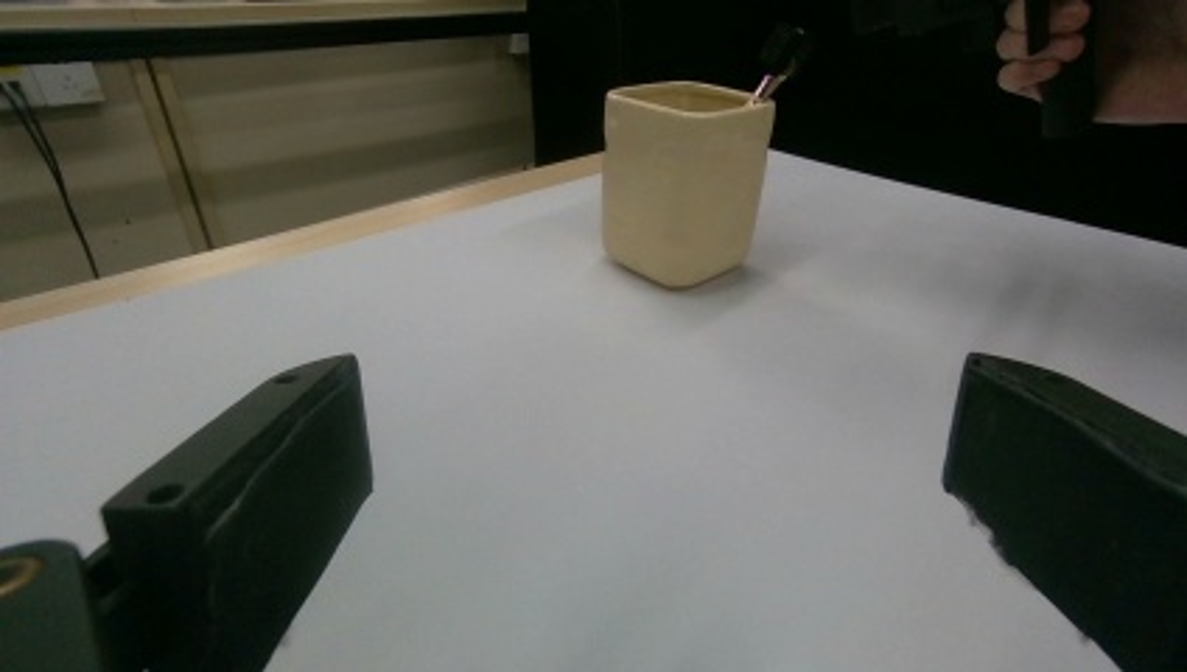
Determine the physical width of the cup. -> about 97 millimetres
